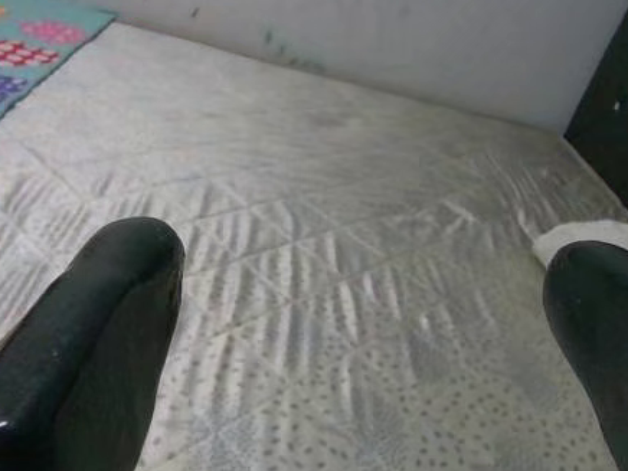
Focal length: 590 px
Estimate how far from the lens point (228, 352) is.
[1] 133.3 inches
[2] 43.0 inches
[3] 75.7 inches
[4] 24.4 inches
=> 4
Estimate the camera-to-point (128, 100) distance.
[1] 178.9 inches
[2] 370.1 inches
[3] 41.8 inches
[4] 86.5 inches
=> 3
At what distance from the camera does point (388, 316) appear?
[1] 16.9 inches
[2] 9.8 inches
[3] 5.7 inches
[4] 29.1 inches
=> 4
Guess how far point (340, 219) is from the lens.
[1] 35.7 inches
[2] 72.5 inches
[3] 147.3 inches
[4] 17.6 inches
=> 1
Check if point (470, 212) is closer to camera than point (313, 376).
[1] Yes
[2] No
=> 2
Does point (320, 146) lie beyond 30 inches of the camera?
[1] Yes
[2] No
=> 1
